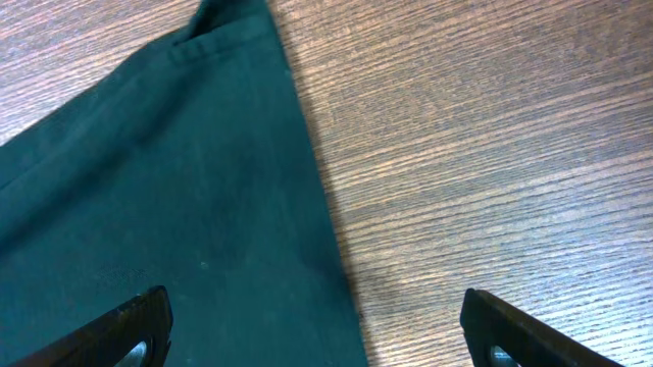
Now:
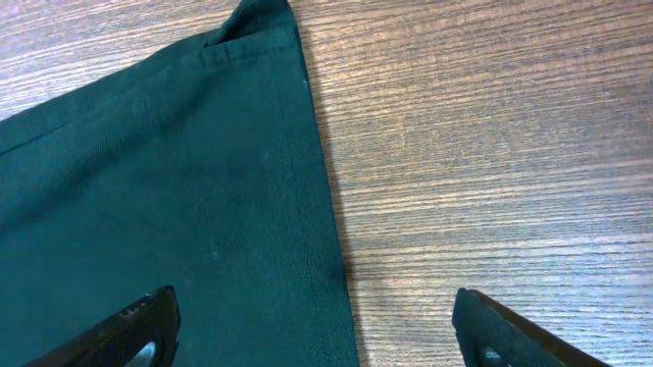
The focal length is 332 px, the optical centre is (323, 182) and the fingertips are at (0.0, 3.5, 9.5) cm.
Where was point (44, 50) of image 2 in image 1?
out of view
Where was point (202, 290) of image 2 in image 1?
[196, 302]
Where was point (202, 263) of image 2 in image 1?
[192, 275]
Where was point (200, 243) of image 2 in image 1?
[187, 254]
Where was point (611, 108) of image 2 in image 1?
[525, 51]
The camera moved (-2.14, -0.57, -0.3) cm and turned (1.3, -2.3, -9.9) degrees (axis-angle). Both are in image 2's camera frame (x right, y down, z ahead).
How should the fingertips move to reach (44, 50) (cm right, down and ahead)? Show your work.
Same point in image 1: out of view, so can't triangulate
Estimated depth ~ 19.5 cm
Right of the camera ~ -16.6 cm
Down from the camera ~ -7.9 cm
Offset = (right, down, depth) - fingertips = (-16.6, -7.9, 19.5) - (0.0, 3.5, 9.5) = (-16.6, -11.4, 10.0) cm
Between the fingers? no
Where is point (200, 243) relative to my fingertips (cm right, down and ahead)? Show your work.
Same point in image 1: (187, 254)
Lens distortion: small
Corrected for the turn = (187, 254) rotated by (-1.3, 2.3, 9.9) degrees = (191, 238)
Parallax in x = 191 - 200 = -9 px, too small to triangulate
Estimated depth ~ 16.4 cm
Right of the camera = (x - centre x) * depth / focal length = (200 - 323) * 16.4 / 332 = -6.1 cm
Down from the camera = (y - centre y) * depth / focal length = (243 - 182) * 16.4 / 332 = 3.0 cm
Offset = (right, down, depth) - fingertips = (-6.1, 3.0, 16.4) - (0.0, 3.5, 9.5) = (-6.1, -0.5, 6.9) cm
Between the fingers? no
